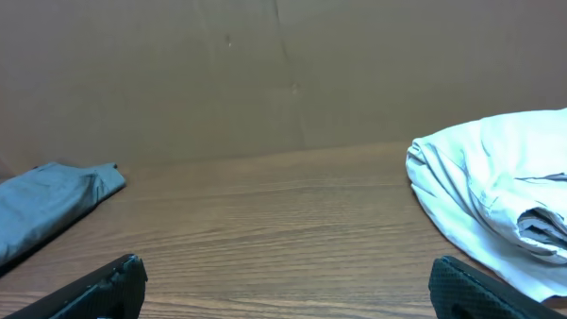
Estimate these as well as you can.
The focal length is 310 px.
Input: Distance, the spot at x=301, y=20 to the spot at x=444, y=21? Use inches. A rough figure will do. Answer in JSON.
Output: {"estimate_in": 9}
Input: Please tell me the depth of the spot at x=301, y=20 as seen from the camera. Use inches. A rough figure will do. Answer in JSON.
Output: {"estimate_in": 21}
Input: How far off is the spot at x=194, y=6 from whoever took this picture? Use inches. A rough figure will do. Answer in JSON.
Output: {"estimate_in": 21}
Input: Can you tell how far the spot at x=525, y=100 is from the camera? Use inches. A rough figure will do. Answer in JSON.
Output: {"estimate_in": 21}
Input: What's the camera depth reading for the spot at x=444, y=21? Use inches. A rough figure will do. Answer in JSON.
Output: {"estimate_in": 19}
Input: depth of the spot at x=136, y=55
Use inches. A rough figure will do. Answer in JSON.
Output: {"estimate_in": 24}
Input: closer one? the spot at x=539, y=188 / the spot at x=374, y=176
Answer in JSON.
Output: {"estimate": "spot at x=539, y=188"}
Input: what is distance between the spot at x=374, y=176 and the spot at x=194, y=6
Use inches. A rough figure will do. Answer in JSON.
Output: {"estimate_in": 17}
